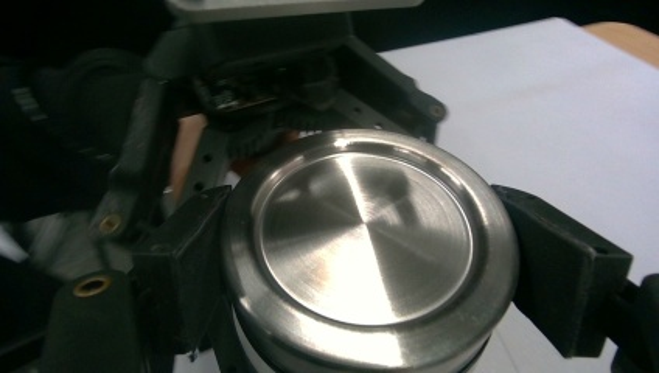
What's the camera's distance to pixel (x=546, y=73)?
A. 38.2 cm B. 23.1 cm
Answer: A. 38.2 cm
Which has the larger distance to the camera, pixel (x=549, y=227) or pixel (x=634, y=153)?
A. pixel (x=634, y=153) B. pixel (x=549, y=227)
Answer: A. pixel (x=634, y=153)
How far does pixel (x=505, y=101) lie from the point of view of this shot?
A. 18.9 cm B. 35.6 cm
Answer: B. 35.6 cm
Is pixel (x=428, y=28) set back farther from the camera than pixel (x=137, y=125)?
A. No B. Yes
Answer: B. Yes
